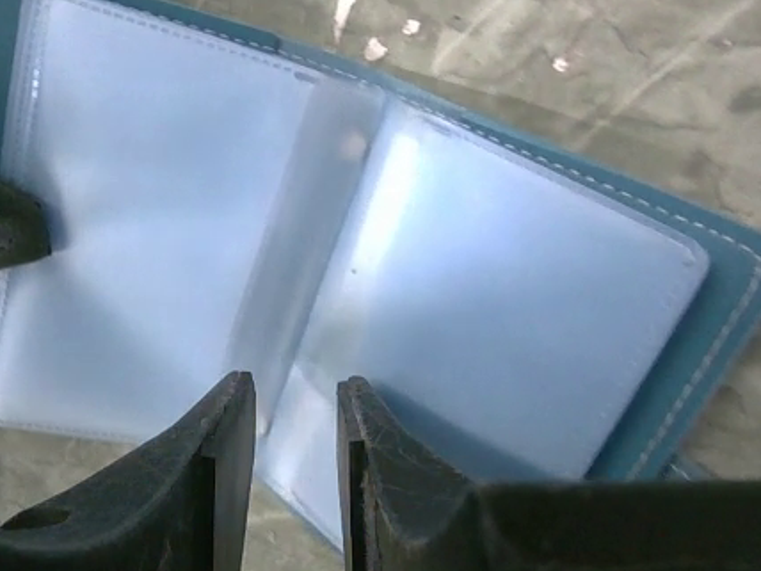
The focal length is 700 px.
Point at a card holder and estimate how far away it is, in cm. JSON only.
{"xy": [548, 310], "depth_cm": 12.9}
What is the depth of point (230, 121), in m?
0.137
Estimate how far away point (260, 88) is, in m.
0.135
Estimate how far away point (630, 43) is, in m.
0.118
